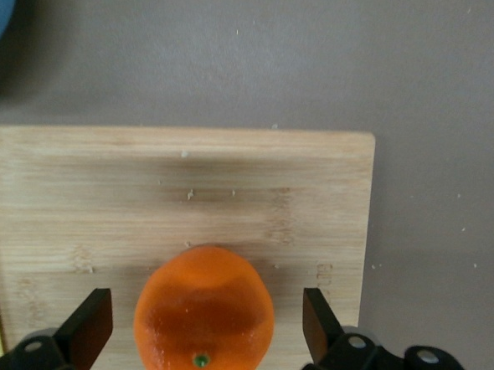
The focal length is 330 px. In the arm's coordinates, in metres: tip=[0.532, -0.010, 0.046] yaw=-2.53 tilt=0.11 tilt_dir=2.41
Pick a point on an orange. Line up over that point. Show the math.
Orange: pixel (204, 315)
Going straight down, the gripper lands at: (208, 295)
Error right in the picture: about -0.001 m
Error up in the picture: about 0.000 m
Picture right, in the arm's axes = (cos(yaw), sin(yaw)) = (cos(-2.53), sin(-2.53)) = (-0.819, -0.574)
Picture up, in the arm's axes = (-sin(yaw), cos(yaw)) = (0.574, -0.819)
Move = error right * picture right + error up * picture up = -0.001 * (-0.819, -0.574) + 0.000 * (0.574, -0.819) = (0.001, 0.001) m
Goal = tip + move = (0.532, -0.010) + (0.001, 0.001) = (0.533, -0.009) m
Length of the move = sqrt(0.001^2 + 0.001^2) = 0.001 m
Lined up to begin with (within 0.02 m)? 0.001 < 0.02, so yes
